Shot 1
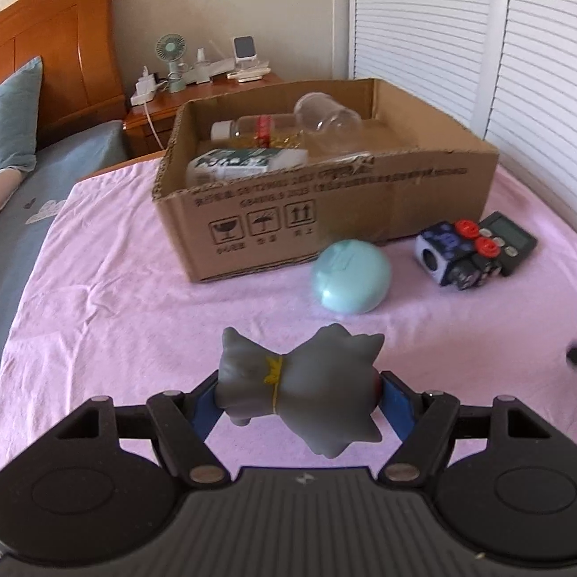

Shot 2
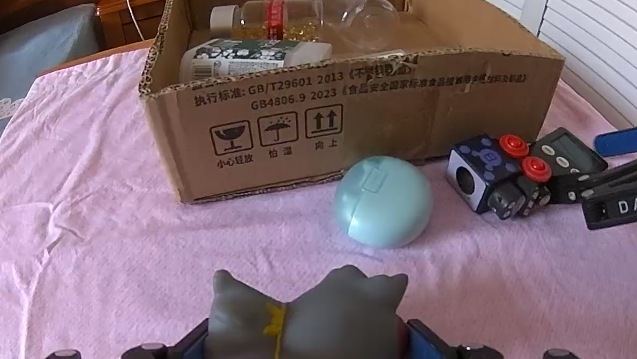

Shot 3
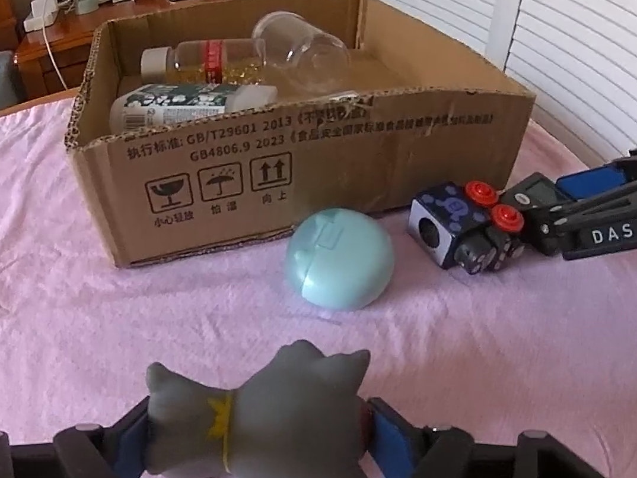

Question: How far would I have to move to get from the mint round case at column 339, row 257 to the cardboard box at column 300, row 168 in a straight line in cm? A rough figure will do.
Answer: 5 centimeters

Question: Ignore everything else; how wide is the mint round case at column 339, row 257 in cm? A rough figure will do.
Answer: 5 centimeters

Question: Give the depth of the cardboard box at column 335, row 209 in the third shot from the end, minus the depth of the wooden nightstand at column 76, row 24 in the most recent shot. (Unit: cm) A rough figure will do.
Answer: -55 centimeters

